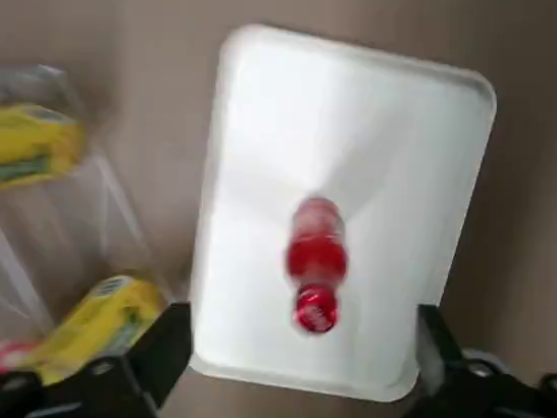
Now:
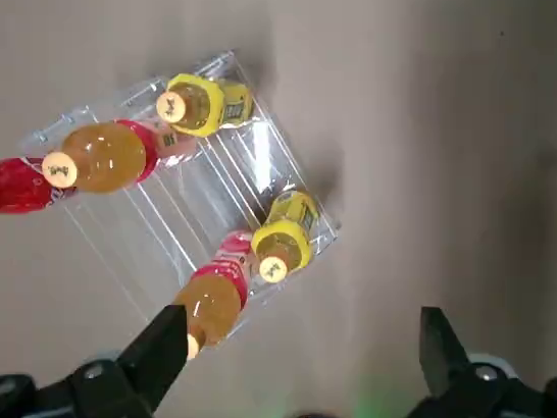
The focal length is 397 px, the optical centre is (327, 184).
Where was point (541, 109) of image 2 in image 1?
[480, 220]
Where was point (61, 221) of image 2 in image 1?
out of view
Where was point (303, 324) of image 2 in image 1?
out of view
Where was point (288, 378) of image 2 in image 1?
out of view
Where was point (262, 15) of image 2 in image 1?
[110, 23]
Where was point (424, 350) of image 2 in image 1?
on the gripper
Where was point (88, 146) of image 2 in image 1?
out of view
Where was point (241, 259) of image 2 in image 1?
out of view
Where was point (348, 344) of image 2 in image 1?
out of view
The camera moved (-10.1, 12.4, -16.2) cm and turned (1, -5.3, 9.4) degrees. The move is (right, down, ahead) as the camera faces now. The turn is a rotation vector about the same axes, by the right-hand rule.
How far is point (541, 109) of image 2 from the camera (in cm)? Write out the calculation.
Same point in image 1: (480, 220)
Lens distortion: small
Without the rotation = (480, 220) rotated by (-1, 5.3, -9.4) degrees = (529, 199)
Parallax in y = 199 − 109 = 90 px
Pixels from centre = 199 − 184 = 15 px
Depth = (focal length × move down − pixels from centre × move ahead) ÷ parallax = (397 × 12.4 − 15 × (-16.2)) ÷ 90 = (4922.8 − (-243)) ÷ 90 = 5165.8 ÷ 90 = 57.4 cm
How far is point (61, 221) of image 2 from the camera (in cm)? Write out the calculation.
Same point in image 1: out of view, so can't triangulate
Depth ≈ 63.4 cm
